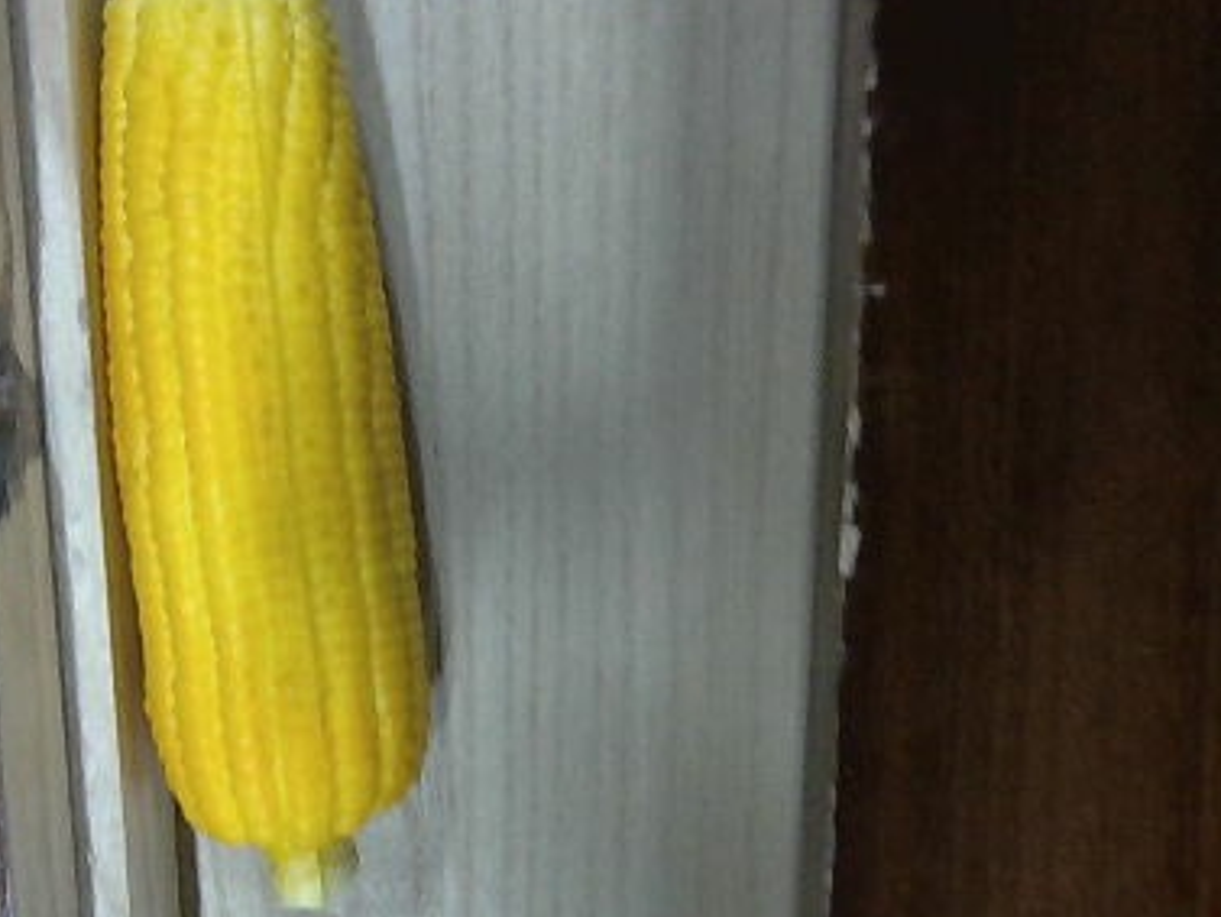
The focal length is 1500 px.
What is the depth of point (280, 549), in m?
0.229
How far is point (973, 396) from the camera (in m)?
0.193
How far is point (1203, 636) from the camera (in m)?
0.202
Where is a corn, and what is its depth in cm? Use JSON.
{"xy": [260, 458], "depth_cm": 22.5}
